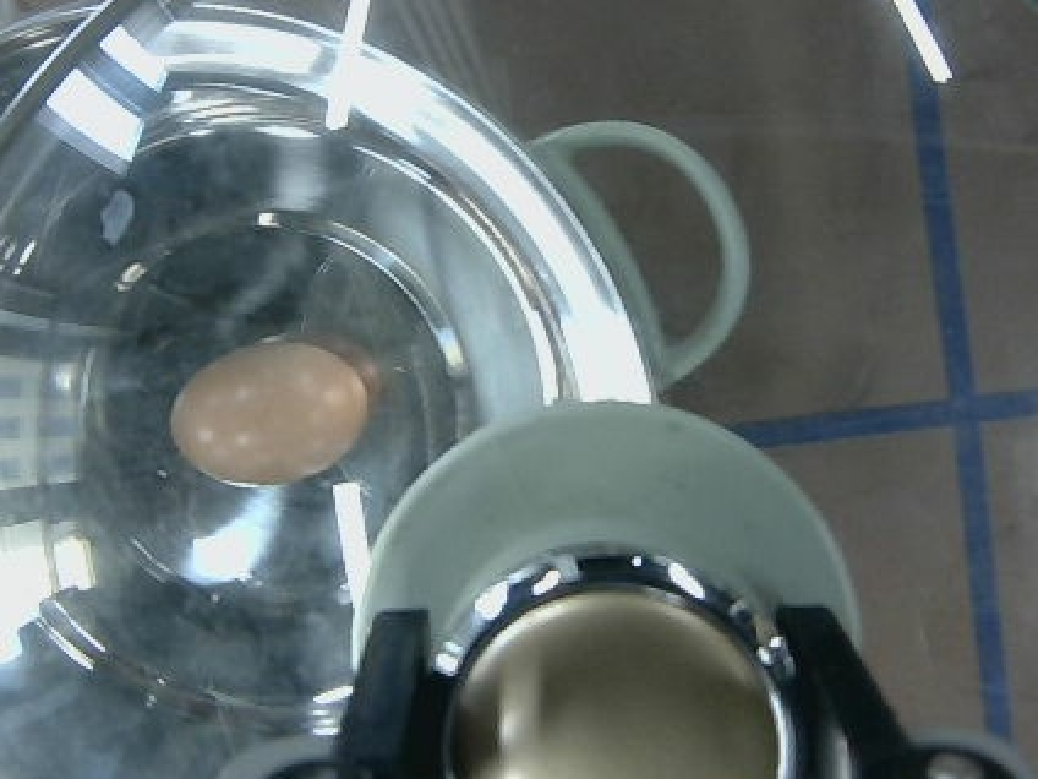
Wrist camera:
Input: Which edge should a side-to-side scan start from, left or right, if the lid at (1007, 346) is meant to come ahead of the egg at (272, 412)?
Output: right
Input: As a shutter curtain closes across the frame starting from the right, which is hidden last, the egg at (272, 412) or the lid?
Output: the egg
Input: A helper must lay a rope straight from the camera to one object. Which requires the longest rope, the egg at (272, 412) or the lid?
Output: the lid
